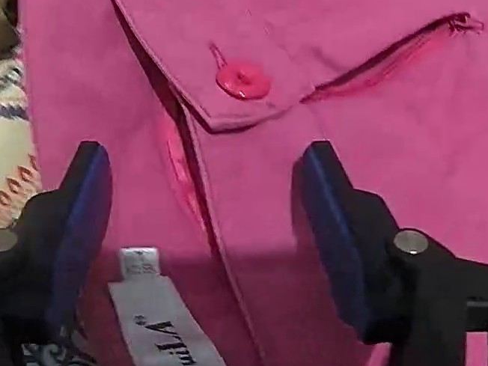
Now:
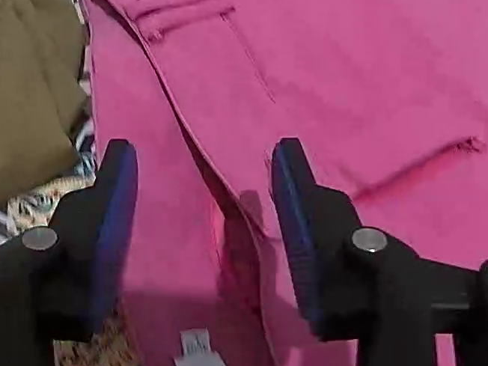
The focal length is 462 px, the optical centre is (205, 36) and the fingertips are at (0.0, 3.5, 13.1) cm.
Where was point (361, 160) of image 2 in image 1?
[335, 44]
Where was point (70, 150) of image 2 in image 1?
[5, 24]
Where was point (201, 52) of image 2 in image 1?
out of view
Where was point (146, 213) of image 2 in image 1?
[82, 111]
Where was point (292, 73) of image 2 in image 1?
out of view
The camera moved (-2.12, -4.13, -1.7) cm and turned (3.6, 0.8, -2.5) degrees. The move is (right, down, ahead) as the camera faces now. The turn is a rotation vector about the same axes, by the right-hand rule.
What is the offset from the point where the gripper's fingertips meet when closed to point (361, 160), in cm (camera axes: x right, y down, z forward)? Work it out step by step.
In image 1: (335, 44)
Lens distortion: too large to triangulate
Depth by eye ≈ 18.1 cm
Right of the camera ≈ 6.6 cm
Down from the camera ≈ 5.2 cm
Offset = (right, down, depth) - fingertips = (6.6, 5.2, 18.1) - (0.0, 3.5, 13.1) = (6.6, 1.7, 5.0) cm
Would the fingertips close on that exact spot? no
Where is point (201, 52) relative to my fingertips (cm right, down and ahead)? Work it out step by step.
In image 1: out of view, so can't triangulate
Depth by eye ≈ 19.4 cm
Right of the camera = (x - centre x) * depth / focal length = (201 - 205) * 19.4 / 462 = -0.2 cm
Down from the camera = (y - centre y) * depth / focal length = (52 - 36) * 19.4 / 462 = 0.7 cm
Offset = (right, down, depth) - fingertips = (-0.2, 0.7, 19.4) - (0.0, 3.5, 13.1) = (-0.2, -2.8, 6.3) cm
Would the fingertips close on that exact spot? no
